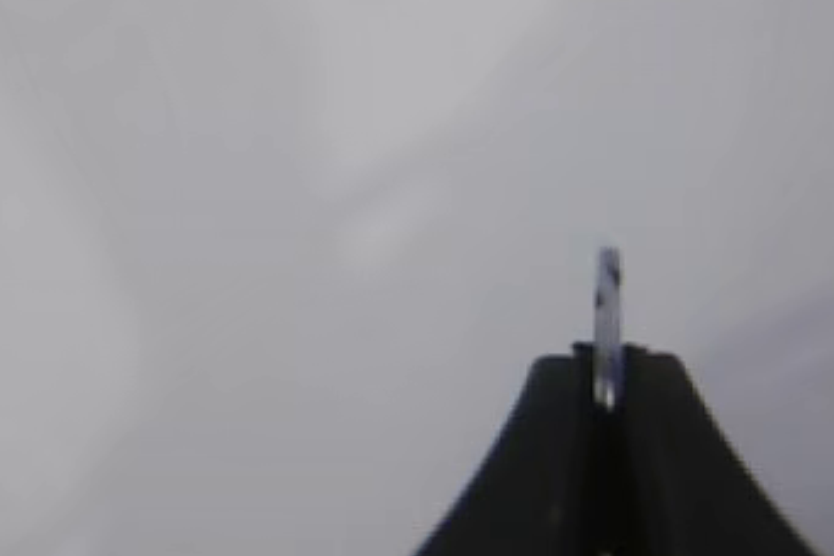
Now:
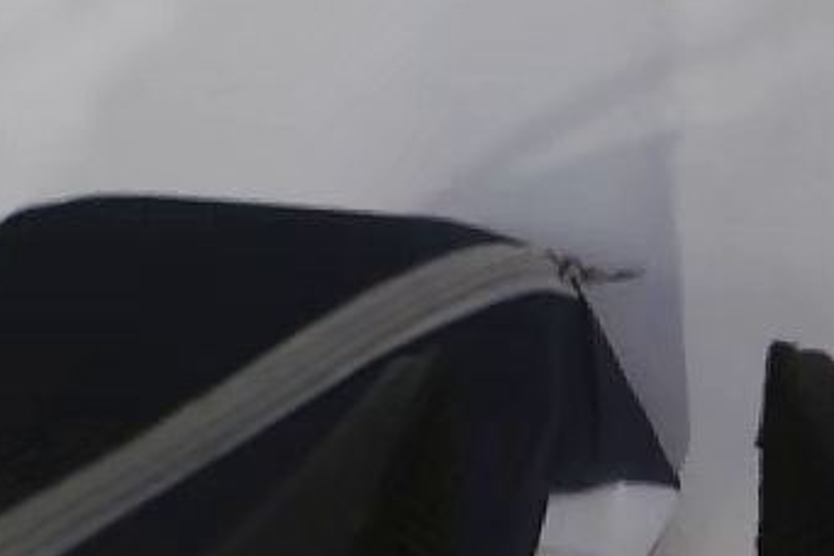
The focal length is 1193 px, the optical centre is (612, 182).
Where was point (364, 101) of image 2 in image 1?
[389, 436]
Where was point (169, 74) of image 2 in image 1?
[139, 425]
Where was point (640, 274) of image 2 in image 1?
out of view
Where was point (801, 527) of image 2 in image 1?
on the gripper
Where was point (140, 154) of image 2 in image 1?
[98, 540]
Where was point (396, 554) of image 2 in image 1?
on the gripper
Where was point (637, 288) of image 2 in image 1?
out of view
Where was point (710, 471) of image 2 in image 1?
out of view
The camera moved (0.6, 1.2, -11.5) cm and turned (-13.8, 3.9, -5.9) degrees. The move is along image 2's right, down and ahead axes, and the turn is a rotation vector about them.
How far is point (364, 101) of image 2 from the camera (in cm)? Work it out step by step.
In image 1: (389, 436)
Lens distortion: small
Without the rotation = (389, 436) rotated by (13.8, -3.9, 5.9) degrees = (298, 119)
Disparity in x = 298 − 364 = -66 px
Pixels from centre = 298 − 612 = -314 px
Depth = (focal length × move right − pixels from centre × move ahead) ÷ disparity = (1193 × 0.6 − (-314) × (-11.5)) ÷ (-66) = (715.8 − 3611) ÷ (-66) = -2895.2 ÷ (-66) = 43.9 cm
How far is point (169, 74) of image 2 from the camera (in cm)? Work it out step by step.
In image 1: (139, 425)
Lens distortion: small
Without the rotation = (139, 425) rotated by (13.8, -3.9, 5.9) degrees = (42, 83)
Disparity in x = 42 − 169 = -127 px
Pixels from centre = 42 − 612 = -570 px
Depth = (focal length × move right − pixels from centre × move ahead) ÷ disparity = (1193 × 0.6 − (-570) × (-11.5)) ÷ (-127) = (715.8 − 6555) ÷ (-127) = -5839.2 ÷ (-127) = 46.0 cm
